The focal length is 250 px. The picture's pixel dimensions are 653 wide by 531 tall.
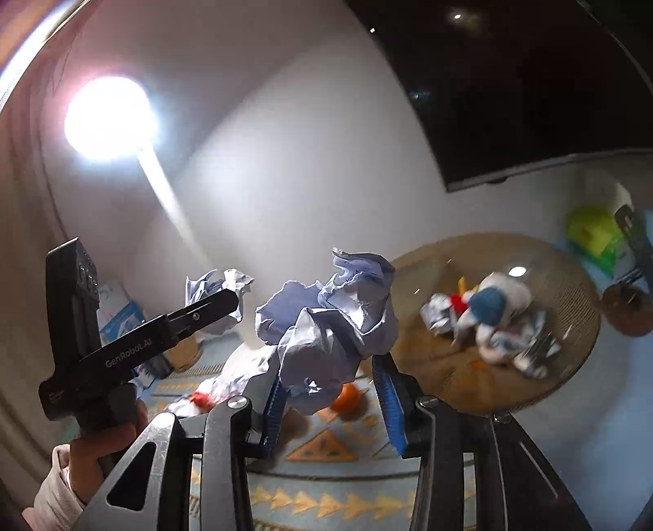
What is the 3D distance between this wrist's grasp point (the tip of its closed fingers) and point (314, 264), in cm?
33.3

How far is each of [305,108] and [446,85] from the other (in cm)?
21.9

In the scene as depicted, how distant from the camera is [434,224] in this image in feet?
1.193

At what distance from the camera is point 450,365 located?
244mm

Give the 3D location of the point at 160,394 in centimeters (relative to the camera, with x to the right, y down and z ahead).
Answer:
(-42.9, 28.7, 49.7)

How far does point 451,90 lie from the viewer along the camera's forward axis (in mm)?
187

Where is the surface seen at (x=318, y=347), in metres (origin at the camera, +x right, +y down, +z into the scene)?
(-0.004, 0.023, 0.089)

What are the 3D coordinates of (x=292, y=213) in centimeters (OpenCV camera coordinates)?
(-5.9, -11.8, 41.6)

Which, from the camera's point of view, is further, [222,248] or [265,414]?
[222,248]

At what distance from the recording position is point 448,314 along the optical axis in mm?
263

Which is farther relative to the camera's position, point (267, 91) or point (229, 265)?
point (229, 265)

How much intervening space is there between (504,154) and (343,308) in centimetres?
26.8

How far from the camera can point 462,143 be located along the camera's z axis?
21.7cm

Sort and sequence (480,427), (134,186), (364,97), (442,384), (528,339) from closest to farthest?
(480,427), (528,339), (442,384), (364,97), (134,186)

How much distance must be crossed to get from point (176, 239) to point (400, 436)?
1.967ft

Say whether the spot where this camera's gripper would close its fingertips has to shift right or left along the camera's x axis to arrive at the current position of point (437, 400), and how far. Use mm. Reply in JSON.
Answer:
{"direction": "right", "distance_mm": 36}

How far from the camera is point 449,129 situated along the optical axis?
0.703 ft

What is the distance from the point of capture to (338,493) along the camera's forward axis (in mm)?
184

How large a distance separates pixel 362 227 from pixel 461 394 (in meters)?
0.287

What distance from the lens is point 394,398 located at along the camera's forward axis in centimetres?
8.0

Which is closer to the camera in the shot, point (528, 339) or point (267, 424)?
point (267, 424)

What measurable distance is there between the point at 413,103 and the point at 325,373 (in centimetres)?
27.1

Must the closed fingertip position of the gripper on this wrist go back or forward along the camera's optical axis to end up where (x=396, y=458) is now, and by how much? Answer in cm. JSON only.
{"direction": "forward", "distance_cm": 6.8}

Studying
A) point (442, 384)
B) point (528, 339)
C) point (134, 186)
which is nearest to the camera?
point (528, 339)

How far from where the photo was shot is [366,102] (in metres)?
0.301

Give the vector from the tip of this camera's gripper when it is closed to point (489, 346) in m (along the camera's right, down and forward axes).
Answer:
(0.159, 0.027, 0.079)

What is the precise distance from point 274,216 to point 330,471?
39.2 cm
